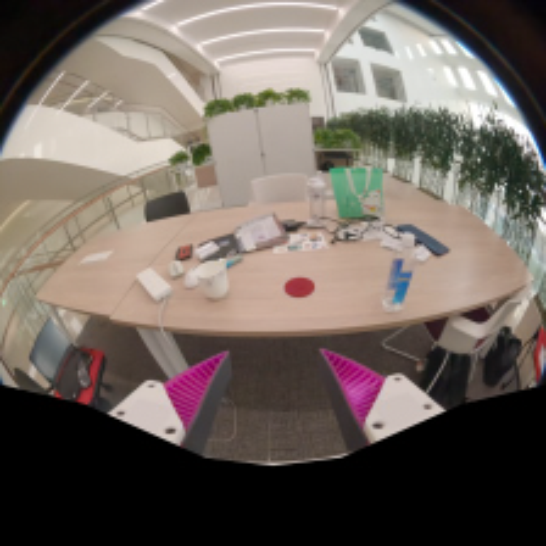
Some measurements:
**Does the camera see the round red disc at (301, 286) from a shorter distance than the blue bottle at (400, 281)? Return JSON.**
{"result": false}

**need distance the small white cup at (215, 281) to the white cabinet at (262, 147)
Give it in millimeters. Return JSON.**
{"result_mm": 2894}

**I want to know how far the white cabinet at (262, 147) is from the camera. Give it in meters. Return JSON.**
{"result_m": 2.784}

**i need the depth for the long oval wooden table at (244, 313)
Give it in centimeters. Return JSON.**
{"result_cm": 56.6}

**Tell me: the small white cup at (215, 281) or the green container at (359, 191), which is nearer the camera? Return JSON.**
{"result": "small white cup"}

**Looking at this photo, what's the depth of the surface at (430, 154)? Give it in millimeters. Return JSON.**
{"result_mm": 2221}

